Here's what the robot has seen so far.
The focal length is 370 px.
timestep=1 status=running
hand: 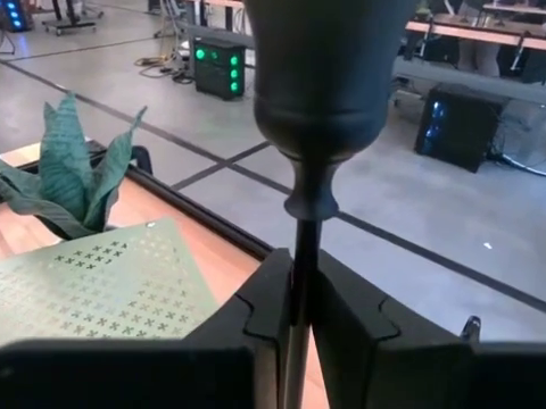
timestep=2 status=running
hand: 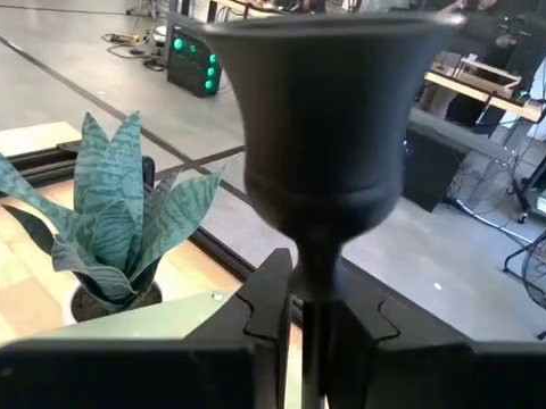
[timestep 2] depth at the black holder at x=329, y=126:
0.06 m
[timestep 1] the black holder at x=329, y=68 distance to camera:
0.07 m
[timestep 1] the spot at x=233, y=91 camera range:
3.47 m
